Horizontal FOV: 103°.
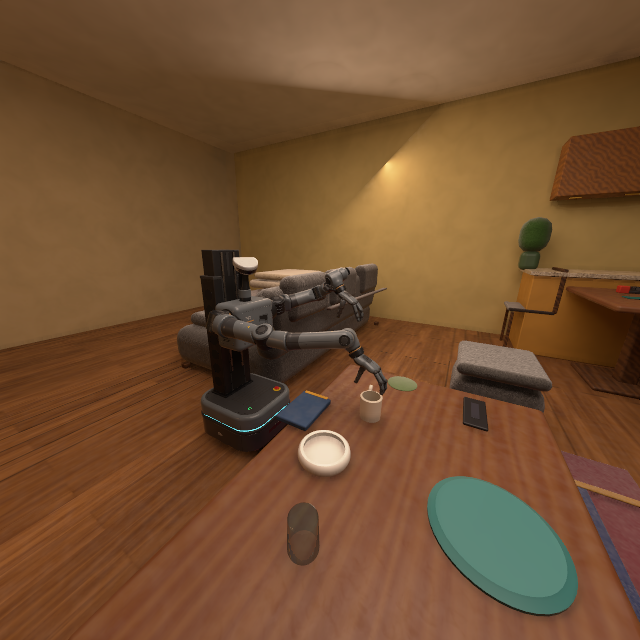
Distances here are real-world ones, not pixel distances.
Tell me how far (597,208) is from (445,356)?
2.287 meters

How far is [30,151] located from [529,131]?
553.0 centimetres

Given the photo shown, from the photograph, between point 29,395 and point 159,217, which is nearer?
point 29,395

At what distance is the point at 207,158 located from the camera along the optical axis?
14.880ft

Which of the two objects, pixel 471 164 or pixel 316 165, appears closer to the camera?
pixel 471 164

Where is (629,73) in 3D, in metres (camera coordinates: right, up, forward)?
(2.958, 2.356, 2.405)

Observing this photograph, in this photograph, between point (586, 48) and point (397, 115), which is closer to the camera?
point (586, 48)

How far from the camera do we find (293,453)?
881 millimetres

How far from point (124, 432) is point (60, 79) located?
12.819 ft

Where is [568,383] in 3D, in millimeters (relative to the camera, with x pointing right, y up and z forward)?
(2157, -551, 2184)

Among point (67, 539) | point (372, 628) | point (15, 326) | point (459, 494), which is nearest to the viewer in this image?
point (372, 628)

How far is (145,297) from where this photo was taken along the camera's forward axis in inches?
156.45

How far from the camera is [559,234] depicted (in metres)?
2.905

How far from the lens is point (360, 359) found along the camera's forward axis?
3.256 ft

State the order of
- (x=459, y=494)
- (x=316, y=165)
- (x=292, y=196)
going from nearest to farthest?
(x=459, y=494), (x=316, y=165), (x=292, y=196)

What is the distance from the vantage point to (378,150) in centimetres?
362.7

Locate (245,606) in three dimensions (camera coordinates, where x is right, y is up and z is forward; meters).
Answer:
(-0.149, -0.575, 0.505)

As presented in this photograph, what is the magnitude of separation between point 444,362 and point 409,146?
2.927 m

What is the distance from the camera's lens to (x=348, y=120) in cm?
359.2

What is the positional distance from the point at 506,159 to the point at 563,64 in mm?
812

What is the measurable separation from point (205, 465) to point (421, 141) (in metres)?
4.216

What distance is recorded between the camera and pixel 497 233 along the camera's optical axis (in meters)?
3.182

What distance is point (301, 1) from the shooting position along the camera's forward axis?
1.860 m
